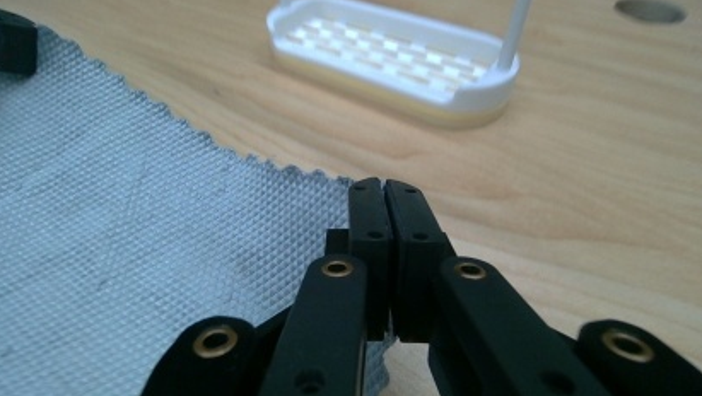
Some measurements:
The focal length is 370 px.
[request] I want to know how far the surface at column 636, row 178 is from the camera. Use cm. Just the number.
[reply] 17.9
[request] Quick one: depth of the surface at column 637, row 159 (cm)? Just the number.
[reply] 18.7
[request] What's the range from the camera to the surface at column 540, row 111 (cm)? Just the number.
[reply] 21.4
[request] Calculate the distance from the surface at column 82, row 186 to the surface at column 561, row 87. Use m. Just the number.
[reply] 0.268
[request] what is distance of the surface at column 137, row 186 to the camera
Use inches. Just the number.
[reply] 6.7
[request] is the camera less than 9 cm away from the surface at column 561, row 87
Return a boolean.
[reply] False
